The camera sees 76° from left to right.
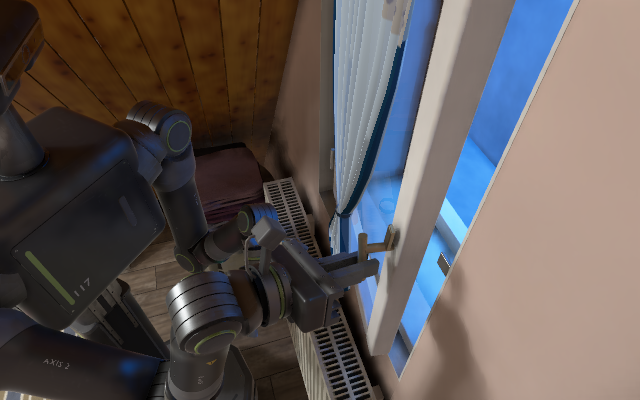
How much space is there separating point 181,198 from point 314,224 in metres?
0.46

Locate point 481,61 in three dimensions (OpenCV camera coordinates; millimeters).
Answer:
(124, -106, 313)

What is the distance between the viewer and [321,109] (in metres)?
0.88

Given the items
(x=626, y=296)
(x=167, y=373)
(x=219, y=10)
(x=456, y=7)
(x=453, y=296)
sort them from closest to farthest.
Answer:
(x=626, y=296)
(x=456, y=7)
(x=453, y=296)
(x=167, y=373)
(x=219, y=10)

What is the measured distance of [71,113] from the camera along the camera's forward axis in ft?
2.32

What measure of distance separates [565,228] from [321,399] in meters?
0.90

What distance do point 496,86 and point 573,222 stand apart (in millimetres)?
2599

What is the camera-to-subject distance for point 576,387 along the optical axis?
32.1 cm

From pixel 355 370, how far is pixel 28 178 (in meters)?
0.70

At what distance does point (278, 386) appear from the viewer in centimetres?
184.3

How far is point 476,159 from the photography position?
111.48 inches

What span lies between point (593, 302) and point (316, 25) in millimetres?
660

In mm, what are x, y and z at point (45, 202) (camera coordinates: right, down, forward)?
(-396, 4, 590)

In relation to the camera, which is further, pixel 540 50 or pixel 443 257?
pixel 540 50

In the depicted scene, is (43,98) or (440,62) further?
(43,98)

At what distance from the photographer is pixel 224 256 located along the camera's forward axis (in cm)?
93.8

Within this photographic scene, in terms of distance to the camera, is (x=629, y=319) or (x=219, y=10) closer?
(x=629, y=319)

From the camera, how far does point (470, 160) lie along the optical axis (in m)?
2.82

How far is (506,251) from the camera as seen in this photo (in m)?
0.37

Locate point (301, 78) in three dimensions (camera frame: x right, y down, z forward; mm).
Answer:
(-45, -292, 984)

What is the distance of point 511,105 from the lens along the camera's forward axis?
2.50 metres

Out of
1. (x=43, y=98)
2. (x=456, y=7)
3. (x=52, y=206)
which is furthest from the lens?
(x=43, y=98)

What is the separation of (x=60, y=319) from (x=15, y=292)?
12.2cm
